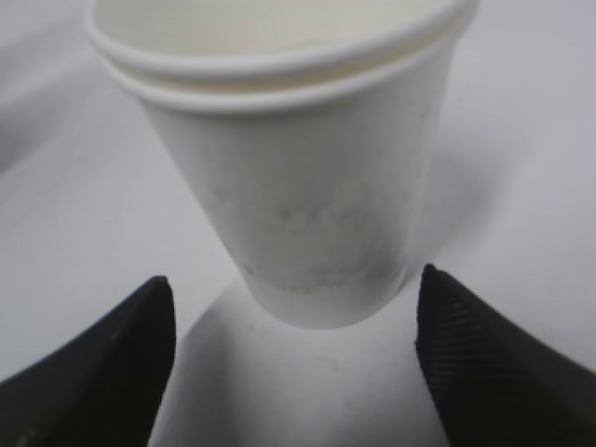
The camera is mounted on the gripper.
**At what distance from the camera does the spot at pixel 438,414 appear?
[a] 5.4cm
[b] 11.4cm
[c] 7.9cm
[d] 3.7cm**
b

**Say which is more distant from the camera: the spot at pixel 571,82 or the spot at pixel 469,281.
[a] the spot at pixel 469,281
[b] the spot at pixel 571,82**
b

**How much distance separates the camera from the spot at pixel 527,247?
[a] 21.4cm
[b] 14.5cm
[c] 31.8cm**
b

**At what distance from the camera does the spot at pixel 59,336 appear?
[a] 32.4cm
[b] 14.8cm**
b

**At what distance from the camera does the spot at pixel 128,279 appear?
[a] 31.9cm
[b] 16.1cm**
b

